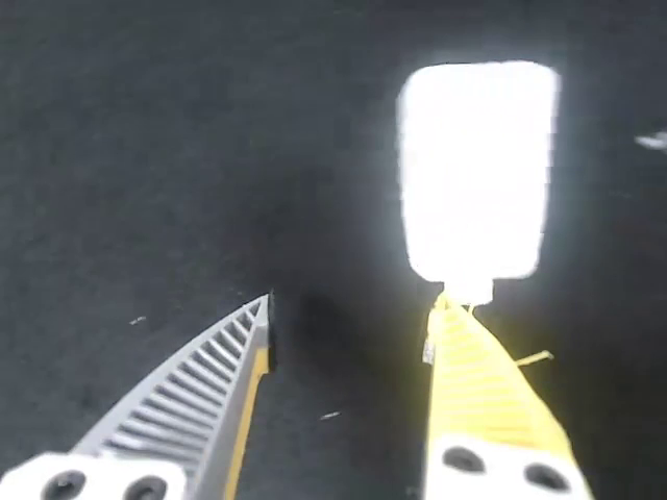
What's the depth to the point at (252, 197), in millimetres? 135 mm.
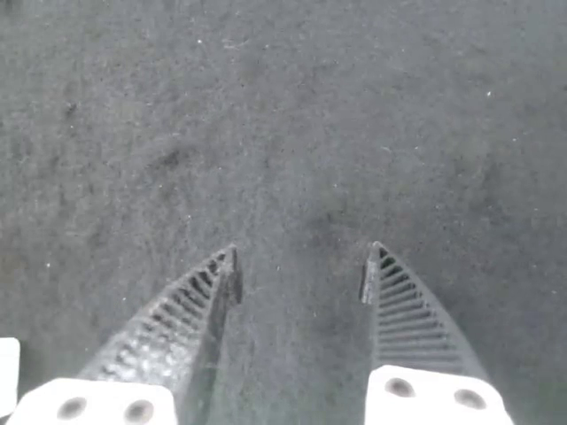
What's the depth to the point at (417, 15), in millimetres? 165 mm.
